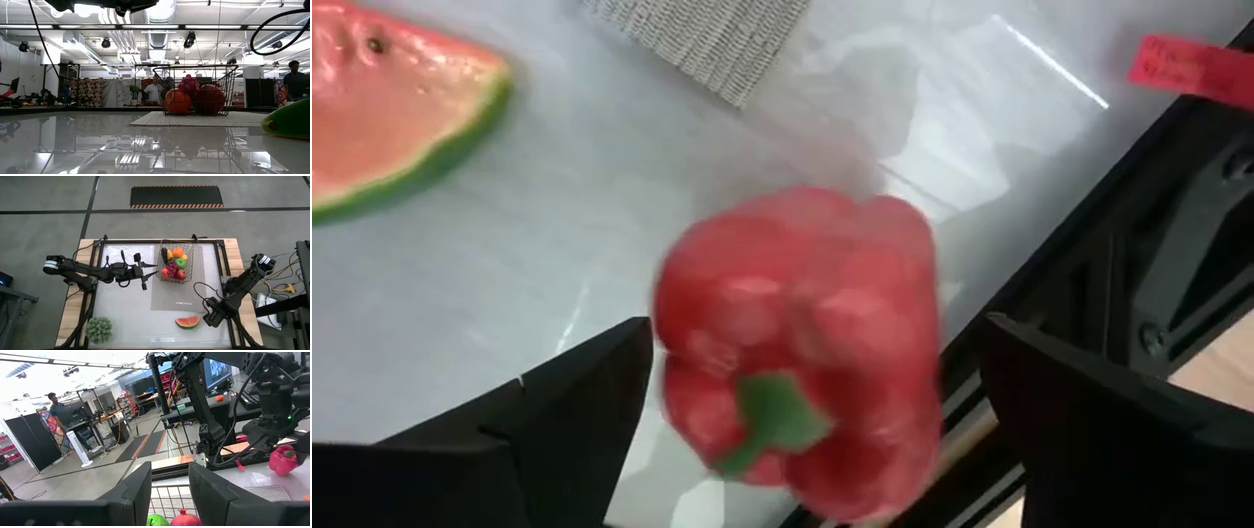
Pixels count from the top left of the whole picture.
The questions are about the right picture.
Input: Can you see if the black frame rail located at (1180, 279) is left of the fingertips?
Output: no
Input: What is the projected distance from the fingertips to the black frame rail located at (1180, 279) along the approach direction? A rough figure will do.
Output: 0.04m
